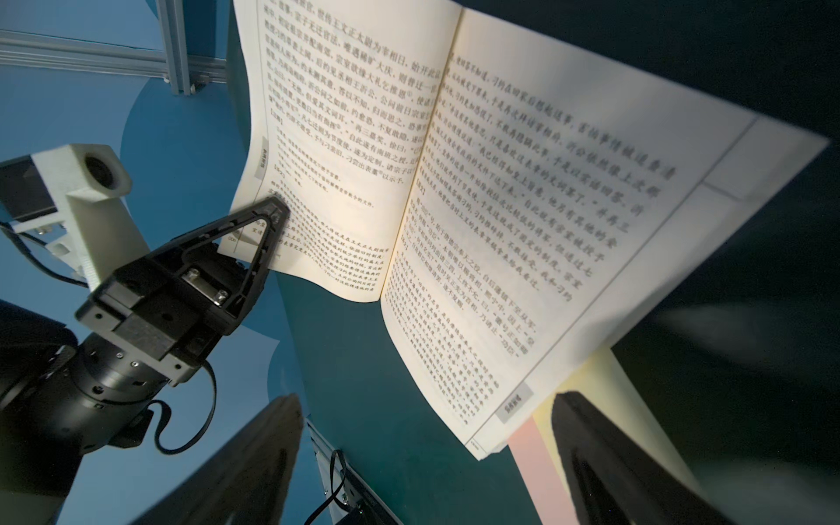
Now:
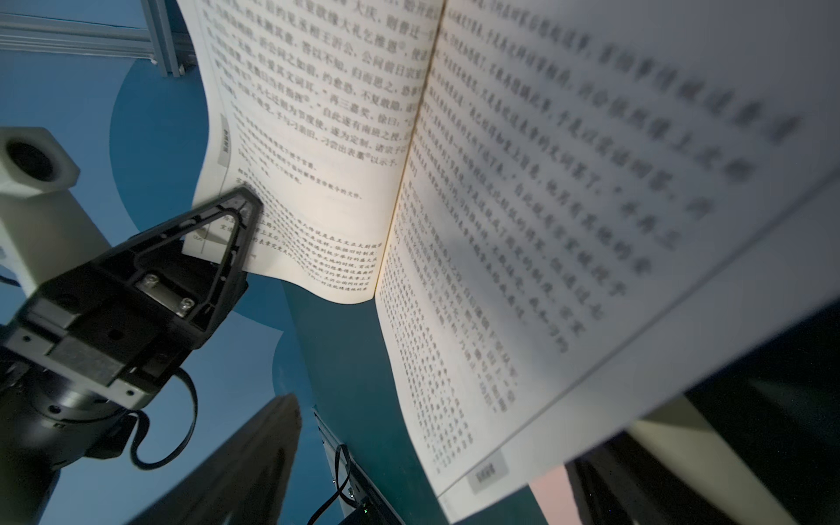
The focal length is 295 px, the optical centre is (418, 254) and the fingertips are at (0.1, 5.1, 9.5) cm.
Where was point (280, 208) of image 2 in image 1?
[306, 213]
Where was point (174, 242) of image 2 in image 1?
[212, 242]
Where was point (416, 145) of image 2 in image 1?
[424, 170]
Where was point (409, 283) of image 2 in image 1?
[420, 281]
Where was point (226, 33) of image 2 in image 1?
[283, 78]
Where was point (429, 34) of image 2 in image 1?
[431, 87]
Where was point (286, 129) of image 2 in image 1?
[320, 148]
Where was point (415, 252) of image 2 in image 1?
[426, 255]
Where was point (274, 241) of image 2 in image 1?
[296, 243]
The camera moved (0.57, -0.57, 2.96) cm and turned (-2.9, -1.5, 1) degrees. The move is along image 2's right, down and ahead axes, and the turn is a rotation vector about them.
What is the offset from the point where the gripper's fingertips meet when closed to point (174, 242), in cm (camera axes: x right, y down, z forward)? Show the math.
In image 1: (212, 242)
Lens distortion: small
With the camera's turn undone = (212, 242) rotated by (2.9, 1.5, -1) degrees = (222, 231)
Shift in x = 222 − 174 = 48 px
Pixels from centre = 222 − 418 = -196 px
Depth = (focal length × move right − pixels from centre × move ahead) ÷ shift = (295 × 0.57 − (-196) × 2.96) ÷ 48 = (168.15 − (-580.16)) ÷ 48 = 748.31 ÷ 48 = 15.6 cm
Right of the camera = (x − centre x) × depth ÷ focal length = (174 − 418) × 15.6 ÷ 295 = -12.9 cm
Down from the camera = (y − centre y) × depth ÷ focal length = (242 − 254) × 15.6 ÷ 295 = -0.6 cm
Offset = (right, down, depth) − fingertips = (-12.9, -0.6, 15.6) − (0.1, 5.1, 9.5) = (-13.0, -5.7, 6.1) cm
Between the fingers? no
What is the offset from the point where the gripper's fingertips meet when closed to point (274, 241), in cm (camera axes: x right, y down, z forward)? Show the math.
In image 1: (296, 243)
Lens distortion: small
With the camera's turn undone = (296, 243) rotated by (2.9, 1.5, -1) degrees = (304, 230)
Shift in x = 304 − 274 = 30 px
Pixels from centre = 304 − 418 = -114 px
Depth = (focal length × move right − pixels from centre × move ahead) ÷ shift = (295 × 0.57 − (-114) × 2.96) ÷ 30 = (168.15 − (-337.44)) ÷ 30 = 505.59 ÷ 30 = 16.9 cm
Right of the camera = (x − centre x) × depth ÷ focal length = (274 − 418) × 16.9 ÷ 295 = -8.2 cm
Down from the camera = (y − centre y) × depth ÷ focal length = (241 − 254) × 16.9 ÷ 295 = -0.7 cm
Offset = (right, down, depth) − fingertips = (-8.2, -0.7, 16.9) − (0.1, 5.1, 9.5) = (-8.3, -5.8, 7.4) cm
Between the fingers? no
